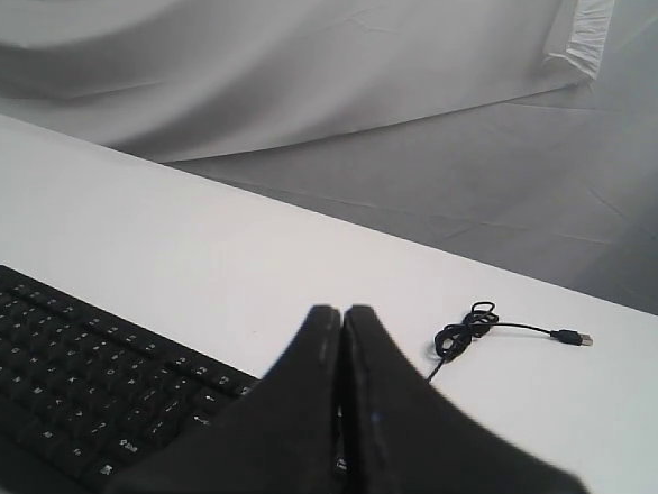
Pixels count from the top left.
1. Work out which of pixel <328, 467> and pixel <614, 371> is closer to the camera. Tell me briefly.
Pixel <328, 467>, I think.
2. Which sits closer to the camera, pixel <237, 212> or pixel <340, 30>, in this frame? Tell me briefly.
Pixel <237, 212>, I think.
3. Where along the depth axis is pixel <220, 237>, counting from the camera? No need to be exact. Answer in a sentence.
It's roughly 66 cm from the lens.
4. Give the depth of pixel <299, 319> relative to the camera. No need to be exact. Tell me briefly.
Maybe 53 cm.
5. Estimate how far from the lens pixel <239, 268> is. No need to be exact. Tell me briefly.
Somewhere near 60 cm.
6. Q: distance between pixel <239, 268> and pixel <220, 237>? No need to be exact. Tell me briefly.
About 8 cm.
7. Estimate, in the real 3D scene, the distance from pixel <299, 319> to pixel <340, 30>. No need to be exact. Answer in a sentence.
I get 79 cm.
